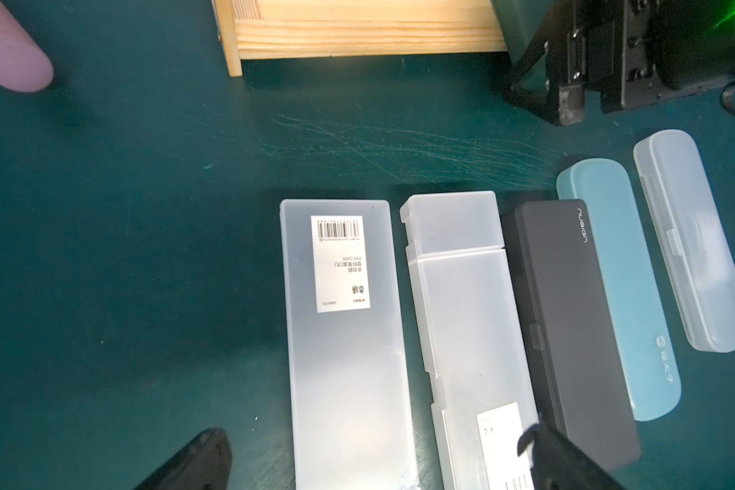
(1) to point at the teal case at (594, 180) how must the gripper move in left right and up down
Answer in a sentence.
Solution: The gripper is lined up with the teal case at (594, 180) once it moves 19.0 cm right and 1.4 cm up.
(2) What forward distance along the approach axis separates the fingertips from the teal case at (594, 180)? Answer in a sentence.
Solution: The teal case at (594, 180) lies ahead of the gripper tips, along the gripper axis, by 20.7 cm.
